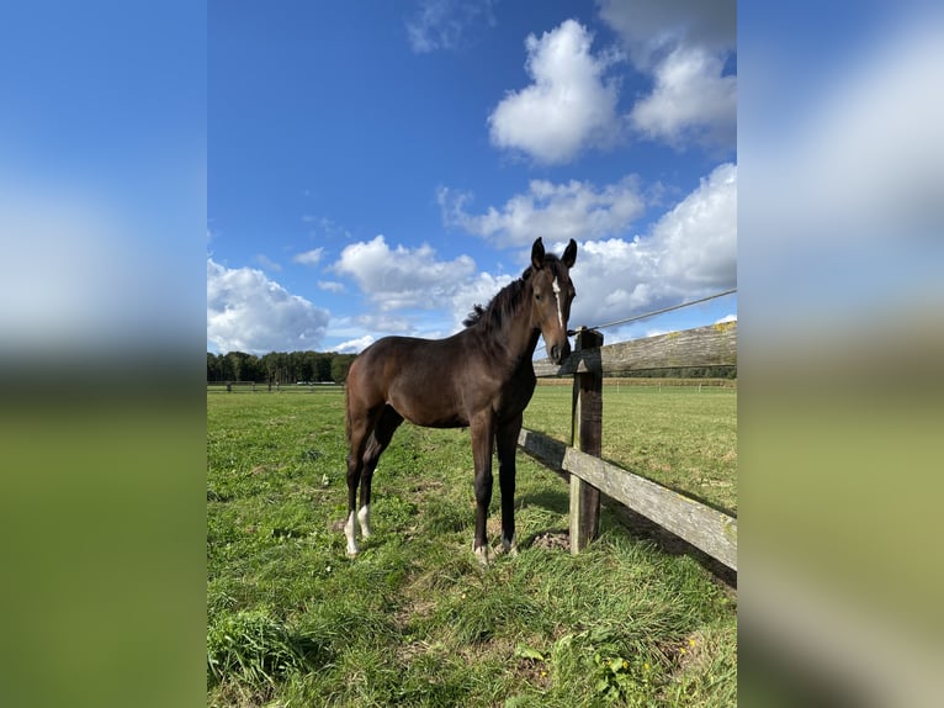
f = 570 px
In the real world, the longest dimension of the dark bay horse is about 1.90 m.
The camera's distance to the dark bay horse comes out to 2.90 m.
